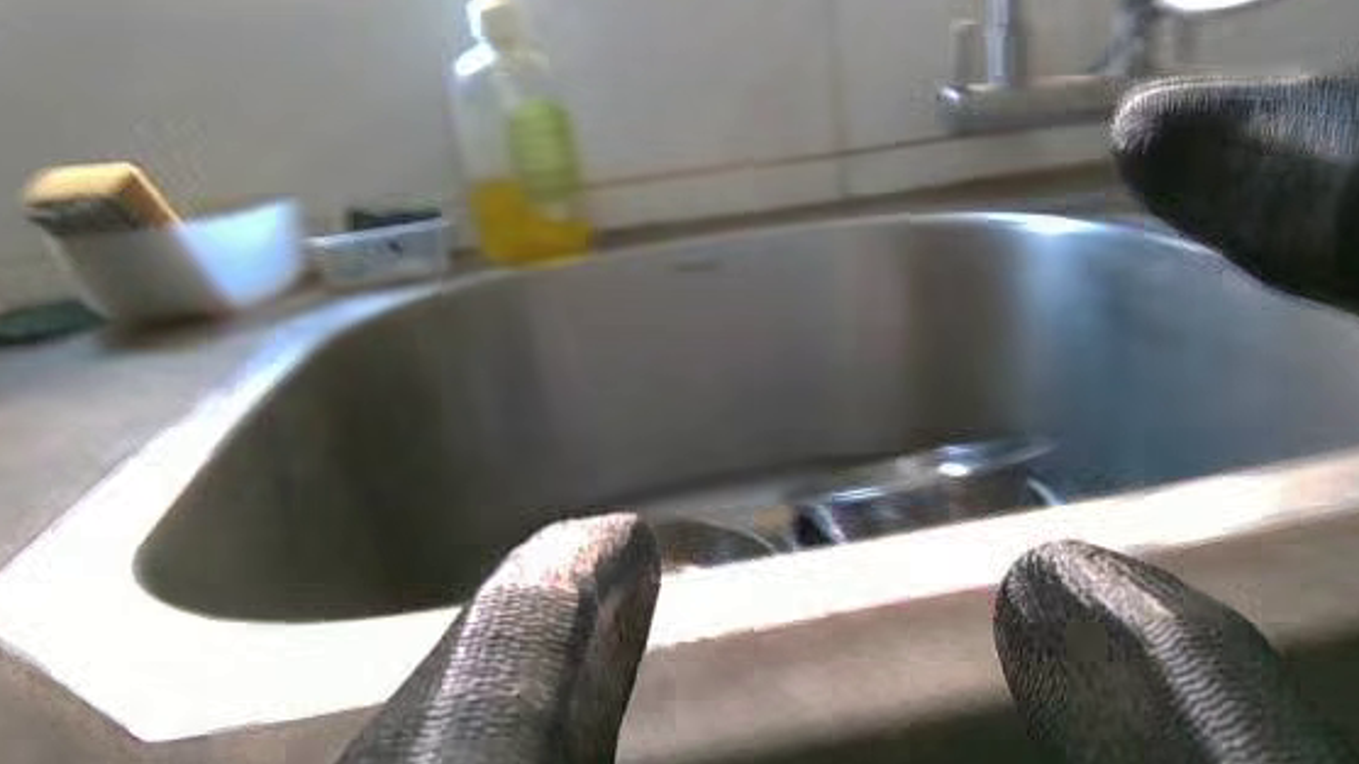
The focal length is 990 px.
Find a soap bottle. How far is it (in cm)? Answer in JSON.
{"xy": [506, 111], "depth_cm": 59.8}
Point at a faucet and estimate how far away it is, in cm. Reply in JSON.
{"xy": [989, 98], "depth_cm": 59.7}
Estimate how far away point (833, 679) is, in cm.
18.0
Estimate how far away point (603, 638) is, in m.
0.08
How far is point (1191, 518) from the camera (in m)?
0.22
